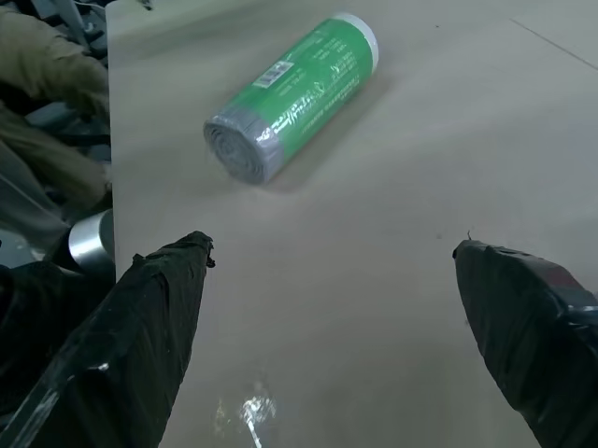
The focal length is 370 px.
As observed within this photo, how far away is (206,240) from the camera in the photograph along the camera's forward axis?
0.328 feet

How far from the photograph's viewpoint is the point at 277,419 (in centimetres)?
13.3

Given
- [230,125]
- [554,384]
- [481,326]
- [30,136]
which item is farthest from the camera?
[30,136]

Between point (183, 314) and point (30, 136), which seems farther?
point (30, 136)

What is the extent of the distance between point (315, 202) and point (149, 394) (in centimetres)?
16.3

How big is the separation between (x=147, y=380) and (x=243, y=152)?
0.17m

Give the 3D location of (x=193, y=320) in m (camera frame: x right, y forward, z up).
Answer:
(-0.024, 0.088, -0.023)

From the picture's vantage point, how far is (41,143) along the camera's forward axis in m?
0.96

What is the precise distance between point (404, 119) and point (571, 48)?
146mm

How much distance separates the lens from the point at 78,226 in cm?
37.4

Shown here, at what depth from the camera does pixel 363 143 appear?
0.24 metres

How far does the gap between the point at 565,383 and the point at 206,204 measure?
201mm

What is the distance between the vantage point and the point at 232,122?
8.22 inches

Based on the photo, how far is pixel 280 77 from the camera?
0.22 meters

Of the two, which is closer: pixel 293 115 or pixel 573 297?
pixel 573 297

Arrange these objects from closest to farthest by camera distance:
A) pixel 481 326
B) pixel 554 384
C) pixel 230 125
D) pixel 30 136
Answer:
pixel 554 384, pixel 481 326, pixel 230 125, pixel 30 136

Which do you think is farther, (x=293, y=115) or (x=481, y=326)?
(x=293, y=115)

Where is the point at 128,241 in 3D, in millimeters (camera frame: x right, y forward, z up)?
(-101, 224, -11)

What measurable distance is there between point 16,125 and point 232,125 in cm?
100.9

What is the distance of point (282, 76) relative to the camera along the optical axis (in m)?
0.22

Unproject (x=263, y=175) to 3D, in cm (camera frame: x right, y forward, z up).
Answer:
(-1.9, 22.0, 2.9)

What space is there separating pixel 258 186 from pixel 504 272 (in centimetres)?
17.2

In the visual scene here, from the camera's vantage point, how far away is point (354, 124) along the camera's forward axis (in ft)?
0.83
